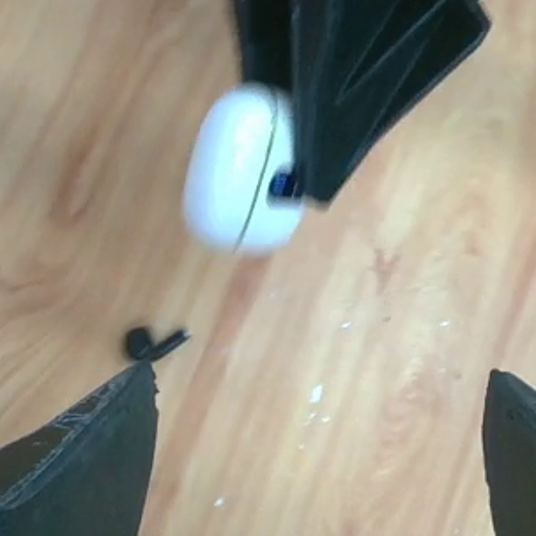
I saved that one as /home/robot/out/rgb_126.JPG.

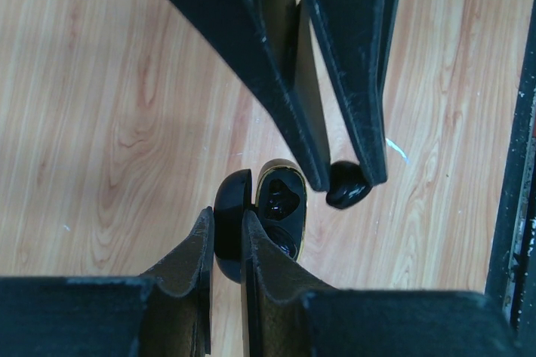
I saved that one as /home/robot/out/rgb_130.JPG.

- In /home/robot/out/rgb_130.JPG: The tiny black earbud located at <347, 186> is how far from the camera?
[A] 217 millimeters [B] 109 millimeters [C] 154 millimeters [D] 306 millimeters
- B
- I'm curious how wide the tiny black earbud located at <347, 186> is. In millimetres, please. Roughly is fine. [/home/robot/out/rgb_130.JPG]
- 14 millimeters
